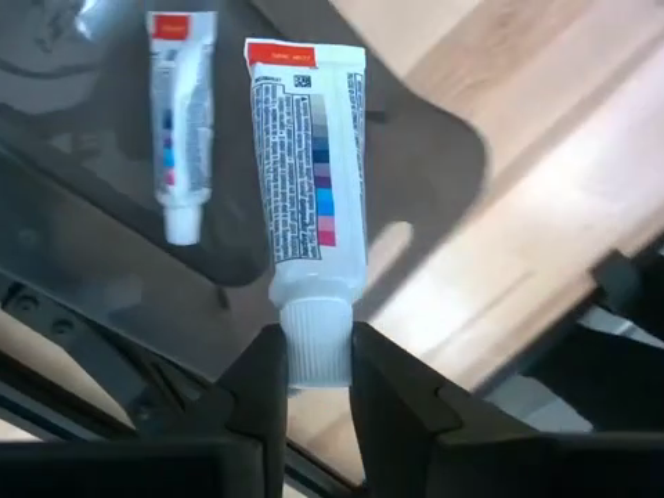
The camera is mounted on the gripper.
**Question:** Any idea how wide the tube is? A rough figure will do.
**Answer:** 3 cm

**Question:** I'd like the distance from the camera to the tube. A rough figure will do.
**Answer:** 13 cm

